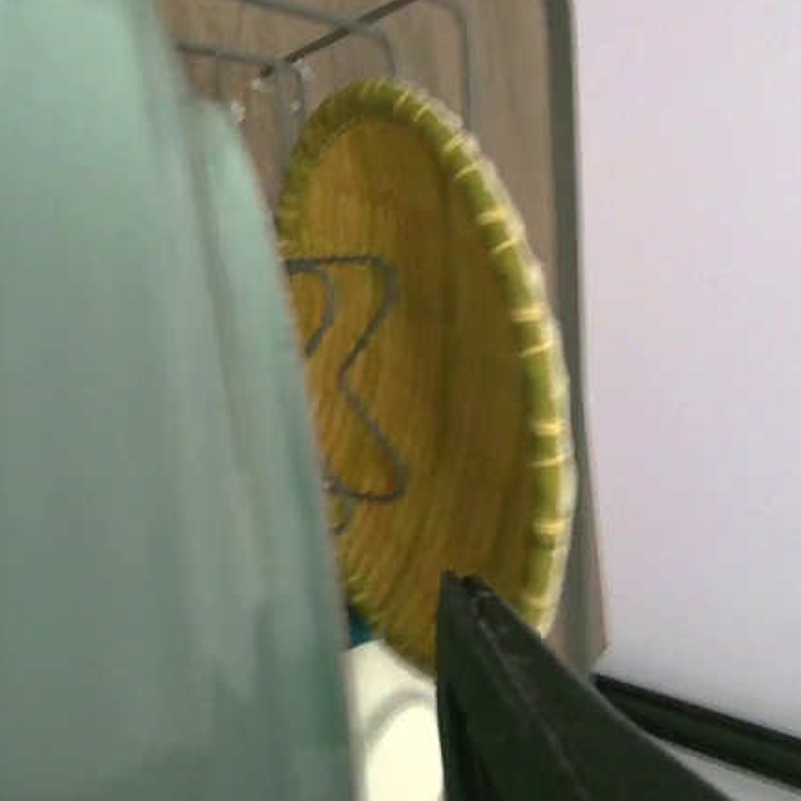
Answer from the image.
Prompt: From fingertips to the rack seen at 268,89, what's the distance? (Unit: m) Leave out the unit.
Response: 0.255

